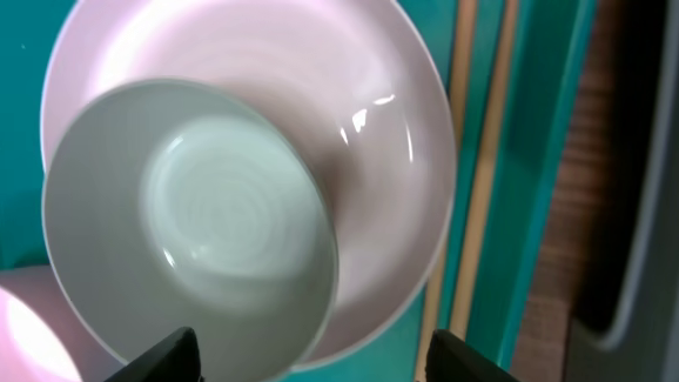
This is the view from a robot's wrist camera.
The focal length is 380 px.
Looking at the image, is the deeper bowl at x=188, y=228 situated on the gripper's left or right?
left
How far does the hand have to reach forward to get level with the pale plate at x=323, y=60?
87 millimetres
In gripper-forward terms, how far away is the deeper bowl at x=188, y=228 from the tips?
93 millimetres
what's the side-to-side gap from the fingers to the pale plate at x=323, y=60
right 4 millimetres
